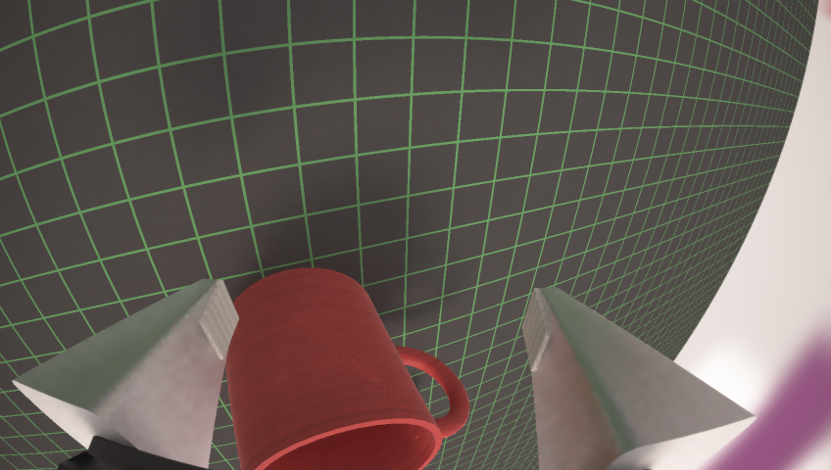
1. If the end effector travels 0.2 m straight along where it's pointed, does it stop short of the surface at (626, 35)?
Nope.
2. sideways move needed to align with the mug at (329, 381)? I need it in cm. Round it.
Just about 2 cm left.
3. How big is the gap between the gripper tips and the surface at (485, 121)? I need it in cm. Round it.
My estimate: 11 cm.
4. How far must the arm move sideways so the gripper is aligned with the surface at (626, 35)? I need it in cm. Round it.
Probably 12 cm right.
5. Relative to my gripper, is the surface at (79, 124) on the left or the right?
left
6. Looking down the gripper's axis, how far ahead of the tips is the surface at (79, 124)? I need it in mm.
Roughly 37 mm.
